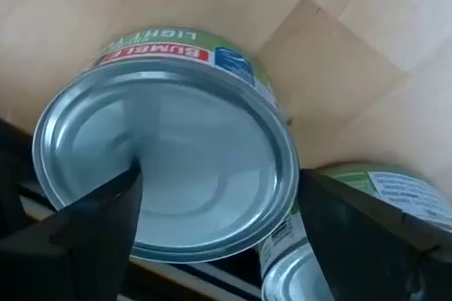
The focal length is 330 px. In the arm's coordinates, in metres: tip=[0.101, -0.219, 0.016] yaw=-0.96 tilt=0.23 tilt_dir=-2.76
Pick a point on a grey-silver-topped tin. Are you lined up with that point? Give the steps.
Grey-silver-topped tin: pixel (168, 167)
Going straight down, the gripper lands at: (209, 181)
Error right in the picture ≈ -0.014 m
Error up in the picture ≈ 0.008 m
Picture right, in the arm's axes = (cos(yaw), sin(yaw)) = (cos(-0.96), sin(-0.96)) = (0.574, -0.819)
Picture up, in the arm's axes = (-sin(yaw), cos(yaw)) = (0.819, 0.574)
Move = error right × picture right + error up × picture up = -0.014 × (0.574, -0.819) + 0.008 × (0.819, 0.574) = (-0.001, 0.016) m
Target = tip + move = (0.101, -0.219) + (-0.001, 0.016) = (0.100, -0.203) m
Distance to move = √((-0.001)² + 0.016²) = 0.016 m
Lined up (within 0.02 m)? 0.016 < 0.02, so yes
